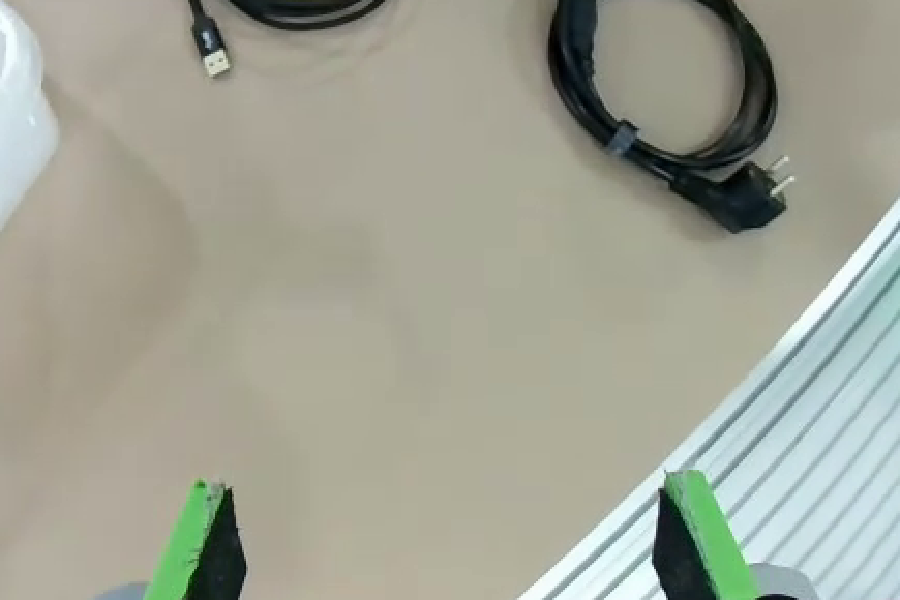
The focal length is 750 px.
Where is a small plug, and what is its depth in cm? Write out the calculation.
Position in the image: (747, 199)
Edge pixels: (730, 173), (741, 230)
Span in pixels = √((741 - 730)² + (230 - 173)²) = 58 px
Physical span ≈ 3.4 cm
Distance = focal length · physical span / span in pixels = 750 · 3.4 / 58 = 44.0 cm
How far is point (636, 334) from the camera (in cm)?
42.0
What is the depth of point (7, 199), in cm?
34.1
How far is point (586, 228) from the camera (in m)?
0.422
